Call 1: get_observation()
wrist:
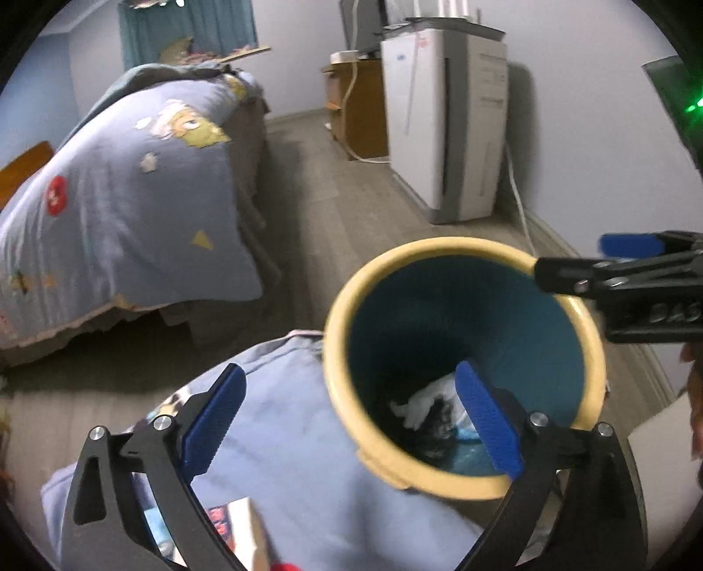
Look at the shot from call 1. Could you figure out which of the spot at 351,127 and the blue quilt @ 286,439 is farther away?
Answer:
spot at 351,127
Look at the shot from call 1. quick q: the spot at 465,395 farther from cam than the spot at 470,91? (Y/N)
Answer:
N
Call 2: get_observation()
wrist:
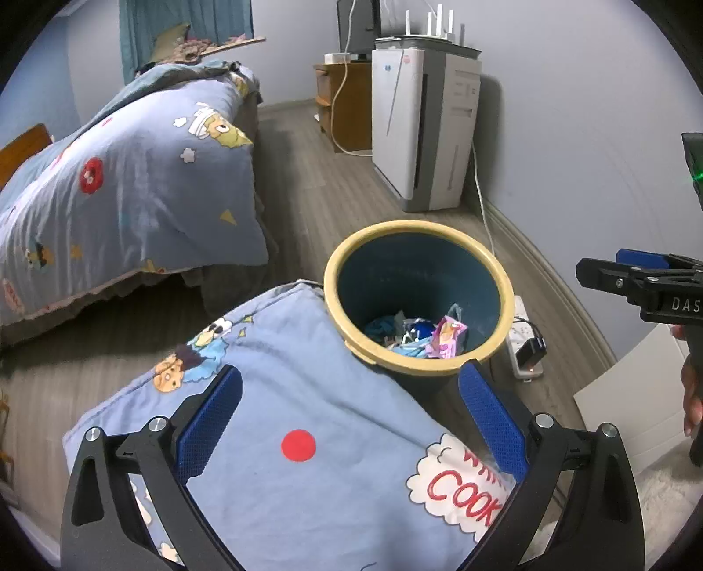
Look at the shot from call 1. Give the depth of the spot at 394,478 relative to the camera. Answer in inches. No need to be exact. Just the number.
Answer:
6
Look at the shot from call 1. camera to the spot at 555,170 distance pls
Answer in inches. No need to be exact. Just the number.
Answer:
20
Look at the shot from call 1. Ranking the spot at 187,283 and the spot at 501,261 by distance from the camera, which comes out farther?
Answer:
spot at 187,283
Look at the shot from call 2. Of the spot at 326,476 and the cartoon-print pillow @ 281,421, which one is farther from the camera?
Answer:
cartoon-print pillow @ 281,421
